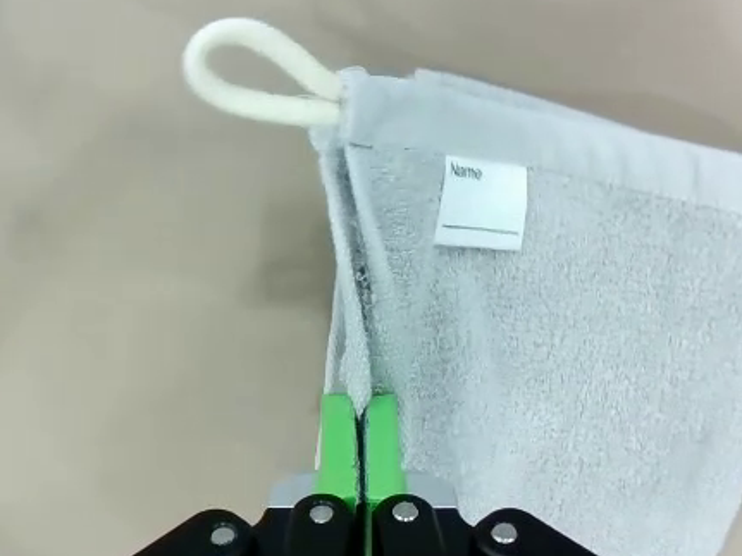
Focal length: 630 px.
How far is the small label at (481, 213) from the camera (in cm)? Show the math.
True size ≈ 2.4 cm
Opposite edges: (477, 248), (488, 163)
Size in the image = √((488 − 477)² + (248 − 163)²) = 86 px
Depth = focal length × true size ÷ size in the image = 630 × 2.4 ÷ 86 = 17.6 cm
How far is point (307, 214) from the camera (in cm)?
20.5
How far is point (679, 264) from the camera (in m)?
0.176
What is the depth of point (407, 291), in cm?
17.3
